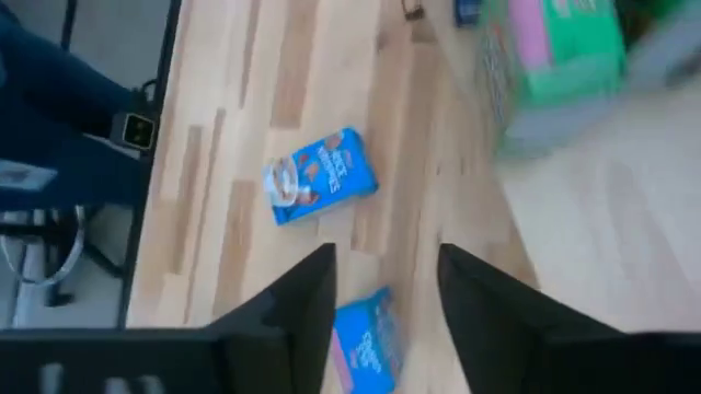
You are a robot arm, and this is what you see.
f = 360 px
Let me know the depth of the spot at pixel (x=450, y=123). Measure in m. 0.41 metres
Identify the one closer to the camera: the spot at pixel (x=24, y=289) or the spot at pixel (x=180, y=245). The spot at pixel (x=180, y=245)
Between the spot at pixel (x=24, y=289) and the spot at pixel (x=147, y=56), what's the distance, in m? 1.17 metres
